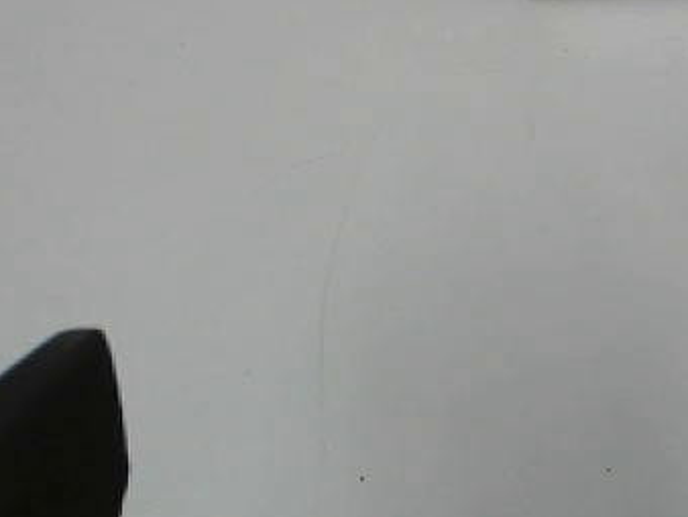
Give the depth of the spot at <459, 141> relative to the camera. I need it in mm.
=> 463 mm
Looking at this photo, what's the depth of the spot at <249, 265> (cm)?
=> 43.3 cm
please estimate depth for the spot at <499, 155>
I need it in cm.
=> 45.6 cm
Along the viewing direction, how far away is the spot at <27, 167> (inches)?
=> 18.7 in
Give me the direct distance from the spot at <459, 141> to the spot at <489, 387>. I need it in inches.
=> 5.0 in
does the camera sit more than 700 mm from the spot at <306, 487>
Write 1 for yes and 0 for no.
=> 0
